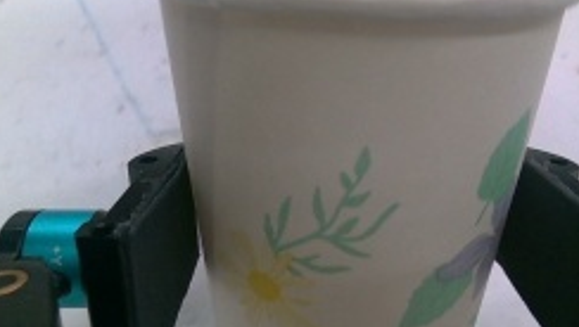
Locate the paper cup with one point.
(x=364, y=202)
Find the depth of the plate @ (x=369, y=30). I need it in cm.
No plate in view, so I can't say.
